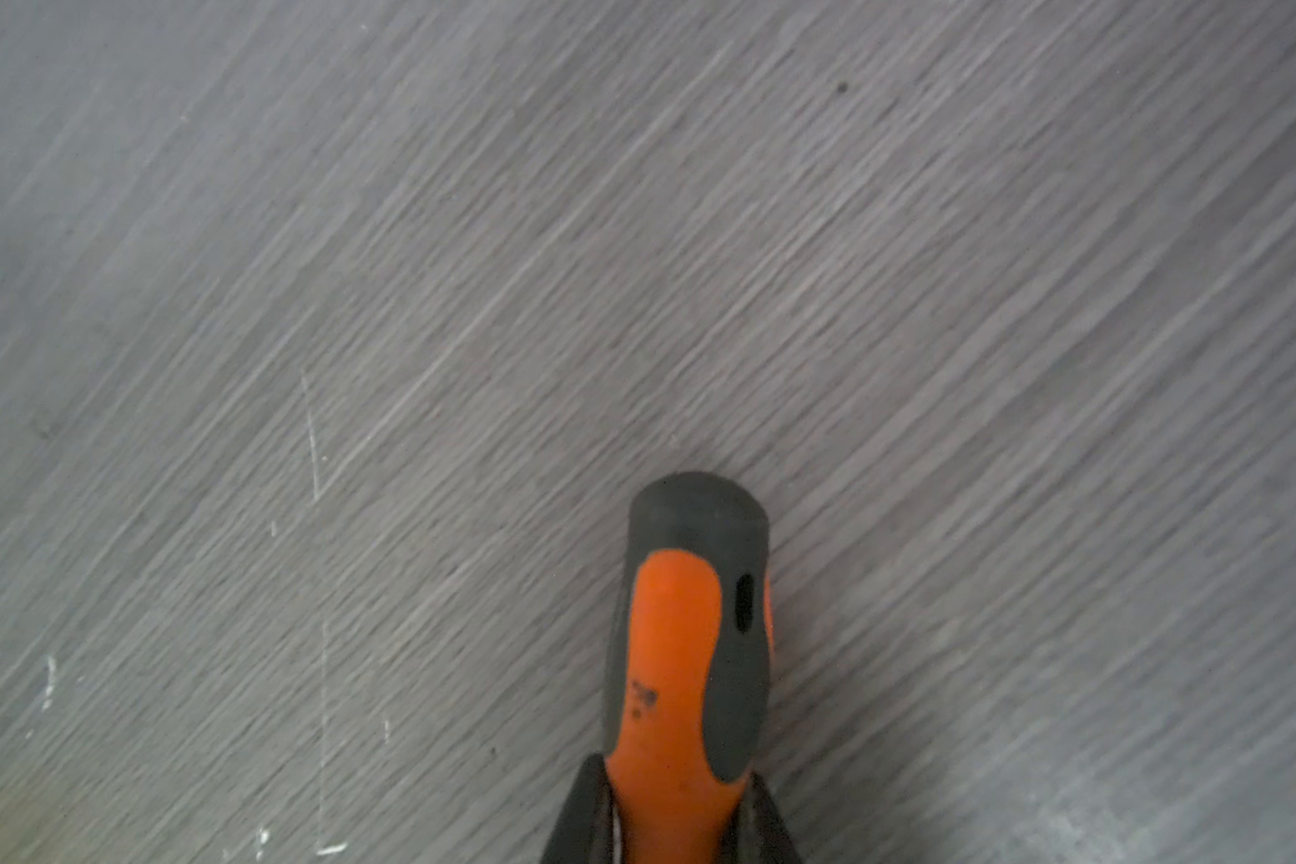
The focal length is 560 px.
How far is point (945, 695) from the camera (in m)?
0.089
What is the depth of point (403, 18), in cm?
12.4
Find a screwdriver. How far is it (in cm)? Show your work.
Location: (688, 646)
Opposite edges: (604, 716), (758, 735)
Span in the image = √((758 − 604)² + (735 − 716)²) = 155 px
Physical span ≈ 2.2 cm
Distance = focal length × physical span / span in the image = 560 × 2.2 / 155 = 7.9 cm
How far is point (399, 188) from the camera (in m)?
0.121
